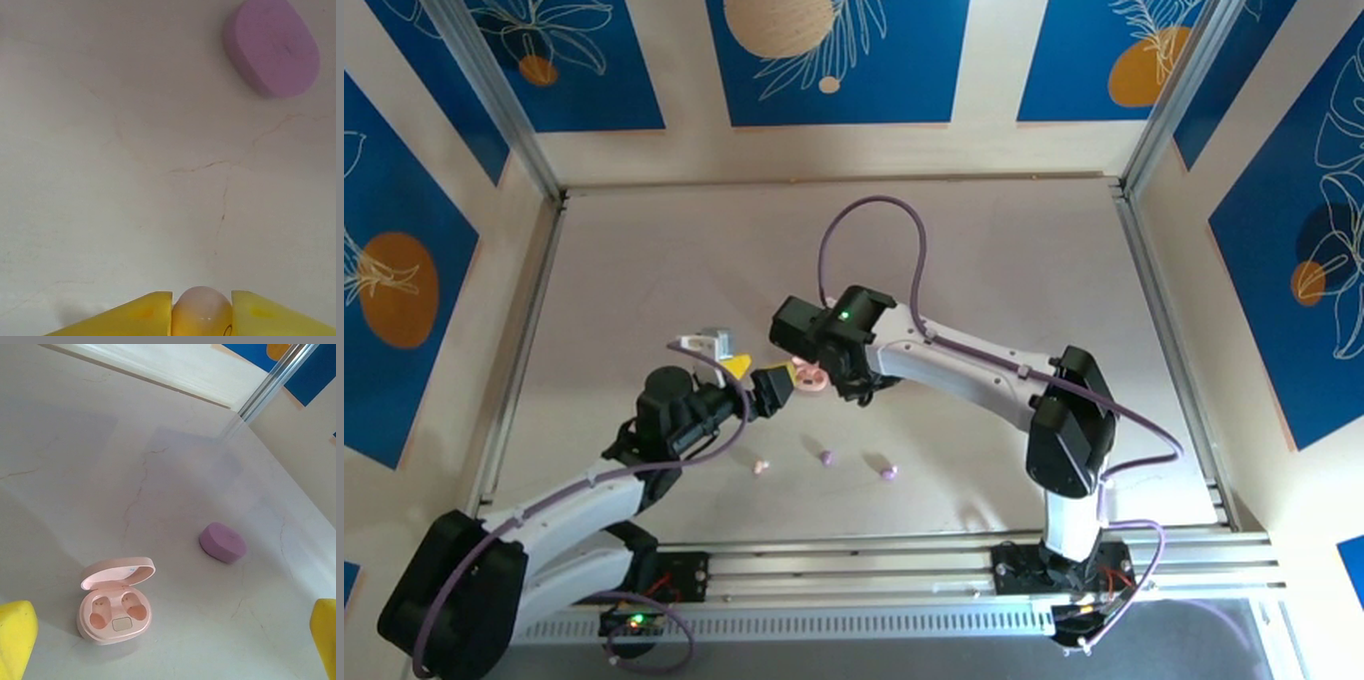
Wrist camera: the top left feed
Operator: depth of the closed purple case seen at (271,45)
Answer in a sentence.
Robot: Relative to the camera, the closed purple case seen at (271,45) sits at a depth of 21.3 centimetres.
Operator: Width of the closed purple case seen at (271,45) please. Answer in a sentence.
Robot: Side to side, the width of the closed purple case seen at (271,45) is about 4.4 centimetres.
